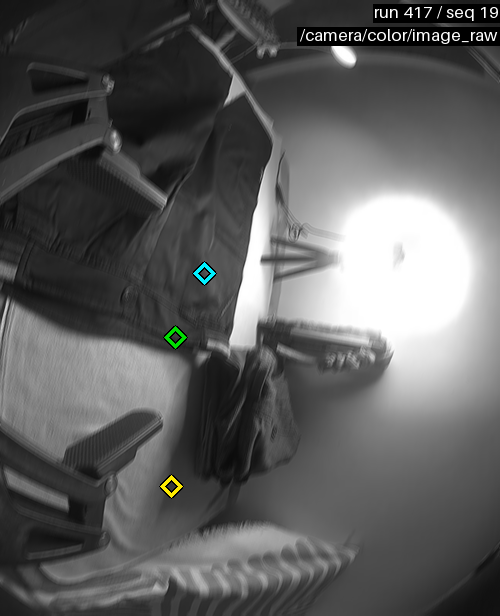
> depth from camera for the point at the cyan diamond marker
The image puts the point at the cyan diamond marker at a depth of 34.7 centimetres.
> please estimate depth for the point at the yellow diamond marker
The point at the yellow diamond marker is at a depth of 31.6 centimetres.
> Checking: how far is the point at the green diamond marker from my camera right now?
Measured from the camera, the point at the green diamond marker is 29.7 centimetres away.
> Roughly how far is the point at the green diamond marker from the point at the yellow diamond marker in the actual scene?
A straight line from the point at the green diamond marker to the point at the yellow diamond marker would be 26.7 centimetres long.
